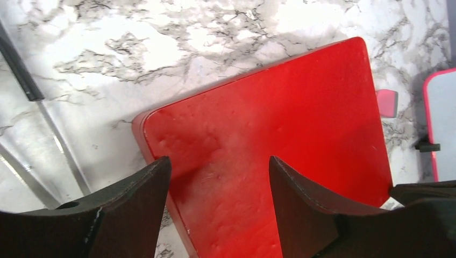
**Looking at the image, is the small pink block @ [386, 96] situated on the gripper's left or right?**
right

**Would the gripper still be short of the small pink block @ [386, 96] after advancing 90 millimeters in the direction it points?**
yes

